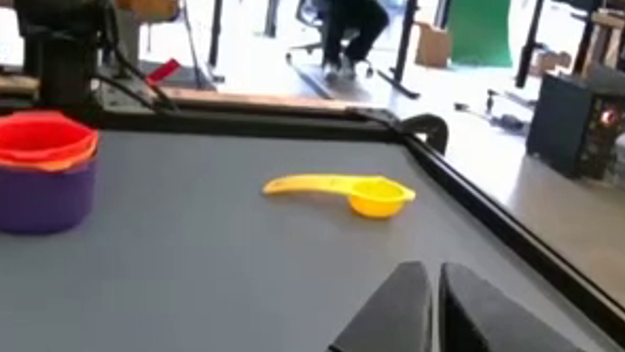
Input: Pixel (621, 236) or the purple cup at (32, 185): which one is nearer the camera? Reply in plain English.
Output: The purple cup at (32, 185) is nearer the lens.
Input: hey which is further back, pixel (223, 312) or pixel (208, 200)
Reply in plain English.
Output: Pixel (208, 200) is the farther one.
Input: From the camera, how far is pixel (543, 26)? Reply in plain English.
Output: About 437.4 centimetres.
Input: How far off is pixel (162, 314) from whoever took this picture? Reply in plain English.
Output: 39.0 centimetres, roughly.
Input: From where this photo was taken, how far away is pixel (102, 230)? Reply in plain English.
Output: About 46.5 centimetres from the camera.
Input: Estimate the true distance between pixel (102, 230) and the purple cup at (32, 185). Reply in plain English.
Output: approx 5.6 centimetres
